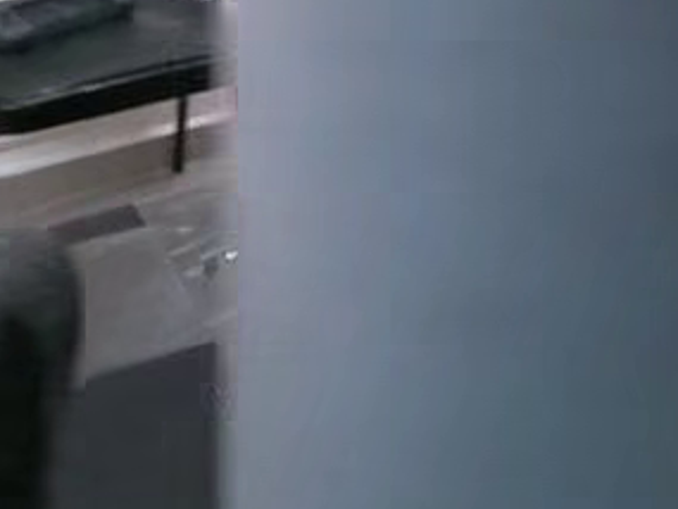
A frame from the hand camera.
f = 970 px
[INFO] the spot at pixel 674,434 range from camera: 5.7 centimeters.
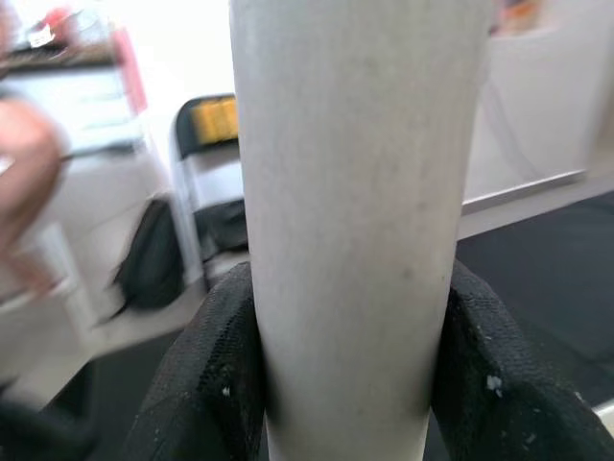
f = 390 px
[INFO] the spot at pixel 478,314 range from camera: 6.6 centimeters.
